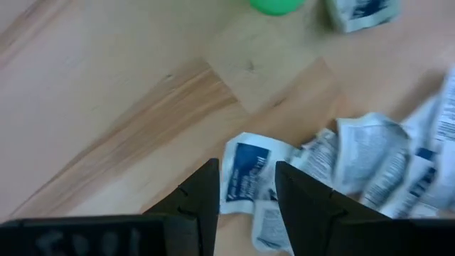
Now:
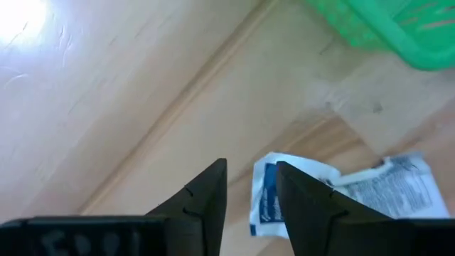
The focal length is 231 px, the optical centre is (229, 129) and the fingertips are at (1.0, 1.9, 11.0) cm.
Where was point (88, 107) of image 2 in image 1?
out of view
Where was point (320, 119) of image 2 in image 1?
[195, 74]
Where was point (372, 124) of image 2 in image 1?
[245, 83]
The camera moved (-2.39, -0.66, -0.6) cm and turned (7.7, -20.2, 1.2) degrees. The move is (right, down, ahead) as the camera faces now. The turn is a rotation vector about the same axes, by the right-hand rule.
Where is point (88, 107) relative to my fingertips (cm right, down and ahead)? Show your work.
Same point in image 1: out of view, so can't triangulate
Depth ≈ 14.9 cm
Right of the camera = (x - centre x) × depth / focal length = (88 - 229) × 14.9 / 231 = -9.1 cm
Down from the camera = (y - centre y) × depth / focal length = (107 - 129) × 14.9 / 231 = -1.4 cm
From the fingertips = (right, down, depth) - fingertips = (-9.1, -1.4, 14.9) - (1.0, 1.9, 11.0) = (-10.1, -3.3, 3.9) cm
Is that point where the fingertips would close? no
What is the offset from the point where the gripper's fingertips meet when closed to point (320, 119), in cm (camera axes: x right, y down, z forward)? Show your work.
Same point in image 1: (195, 74)
Lens distortion: small
Without the rotation = (195, 74) rotated by (-7.7, 20.2, -1.2) degrees = (277, 106)
Shift in x = 277 - 320 = -43 px
Pixels from centre = 277 - 229 = 48 px
Depth = (focal length × move right - pixels from centre × move ahead) / shift = (231 × (-2.39) - 48 × (-0.6)) / (-43) = (-552.09 - (-28.8)) / (-43) = -523.29 / (-43) = 12.2 cm
Right of the camera = (x - centre x) × depth / focal length = (320 - 229) × 12.2 / 231 = 4.8 cm
Down from the camera = (y - centre y) × depth / focal length = (119 - 129) × 12.2 / 231 = -0.5 cm
From the fingertips = (right, down, depth) - fingertips = (4.8, -0.5, 12.2) - (1.0, 1.9, 11.0) = (3.8, -2.4, 1.2) cm
Is that point where the fingertips would close? no
